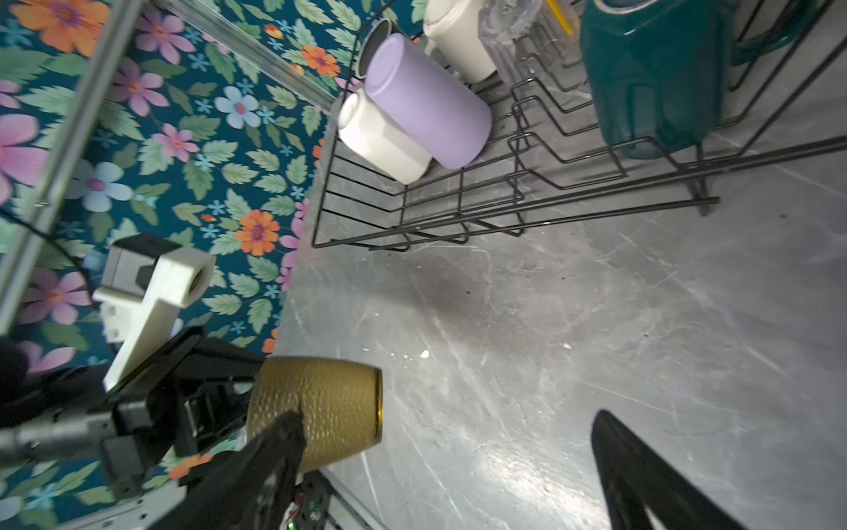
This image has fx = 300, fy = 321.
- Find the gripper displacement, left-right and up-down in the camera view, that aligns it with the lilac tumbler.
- right 0.4 cm; up 7.1 cm
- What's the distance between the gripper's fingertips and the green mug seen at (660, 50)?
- around 19.9 cm
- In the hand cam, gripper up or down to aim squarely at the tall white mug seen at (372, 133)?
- up
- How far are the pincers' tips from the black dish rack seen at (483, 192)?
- around 30.6 cm
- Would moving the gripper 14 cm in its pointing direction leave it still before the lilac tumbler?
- yes
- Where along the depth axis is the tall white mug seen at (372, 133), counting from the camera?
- around 35.6 cm
